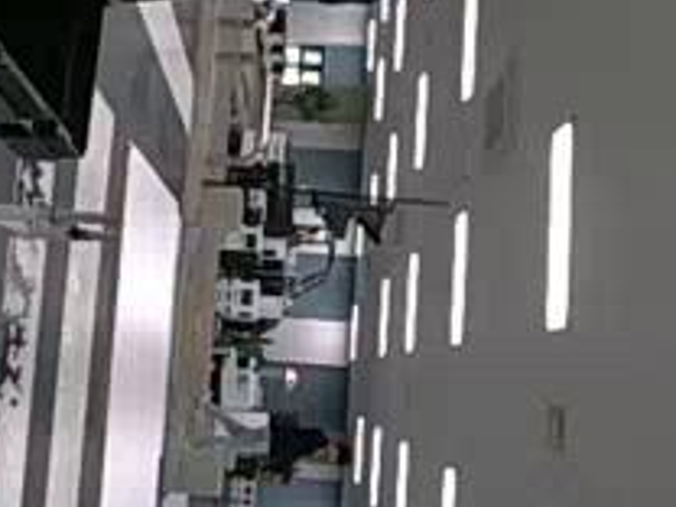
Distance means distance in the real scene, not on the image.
The segment joining point (x=251, y=469) and point (x=50, y=401) has a length of 972 cm.
Point (x=251, y=469) sits deeper in the scene than point (x=463, y=329), by 538 cm.
The z-distance from the camera to point (x=365, y=128) is 1292 cm.
The photo places point (x=105, y=86) at a depth of 369 cm.
